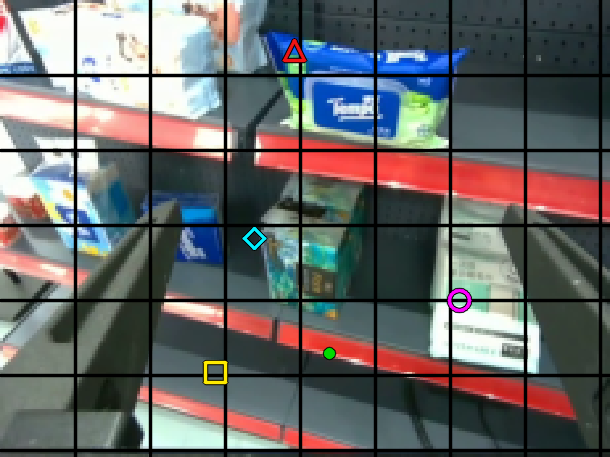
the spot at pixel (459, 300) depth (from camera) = 28.1 inches
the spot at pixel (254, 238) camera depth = 36.4 inches
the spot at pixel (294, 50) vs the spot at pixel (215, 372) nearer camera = The spot at pixel (294, 50)
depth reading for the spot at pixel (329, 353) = 29.3 inches
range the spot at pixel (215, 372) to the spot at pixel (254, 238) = 14.9 inches
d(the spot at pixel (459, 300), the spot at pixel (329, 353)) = 9.7 inches
